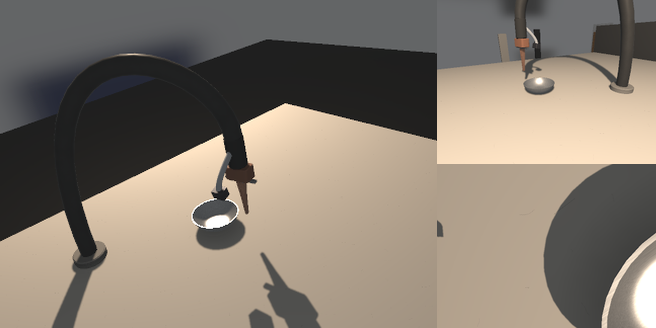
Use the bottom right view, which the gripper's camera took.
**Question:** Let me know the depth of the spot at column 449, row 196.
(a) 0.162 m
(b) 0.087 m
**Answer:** a

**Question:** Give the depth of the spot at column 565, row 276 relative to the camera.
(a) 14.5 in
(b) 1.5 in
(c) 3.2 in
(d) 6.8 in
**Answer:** d

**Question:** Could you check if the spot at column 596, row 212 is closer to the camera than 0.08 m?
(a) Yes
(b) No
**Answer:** b

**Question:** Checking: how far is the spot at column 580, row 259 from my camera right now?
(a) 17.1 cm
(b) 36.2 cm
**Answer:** a

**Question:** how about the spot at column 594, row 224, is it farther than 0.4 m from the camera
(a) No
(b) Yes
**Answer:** a

